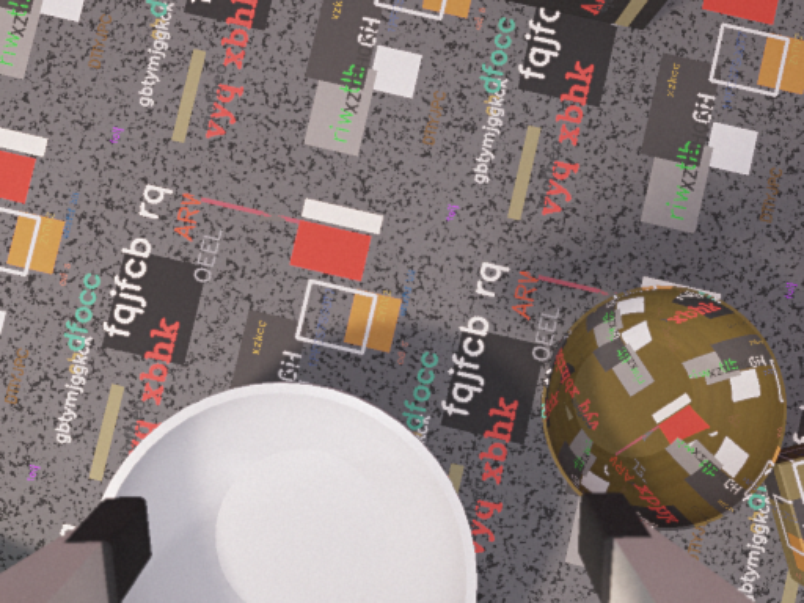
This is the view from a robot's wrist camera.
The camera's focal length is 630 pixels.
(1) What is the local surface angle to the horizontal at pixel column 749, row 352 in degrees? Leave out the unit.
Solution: 68
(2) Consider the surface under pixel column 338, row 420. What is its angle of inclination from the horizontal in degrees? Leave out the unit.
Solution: 46
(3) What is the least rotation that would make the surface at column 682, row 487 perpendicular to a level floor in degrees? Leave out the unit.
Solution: 34
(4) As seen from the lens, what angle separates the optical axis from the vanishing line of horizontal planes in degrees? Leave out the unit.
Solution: 88
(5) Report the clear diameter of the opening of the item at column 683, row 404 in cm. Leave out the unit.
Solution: 9.2
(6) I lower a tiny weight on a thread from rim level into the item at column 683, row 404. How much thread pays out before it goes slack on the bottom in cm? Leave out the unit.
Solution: 3.3
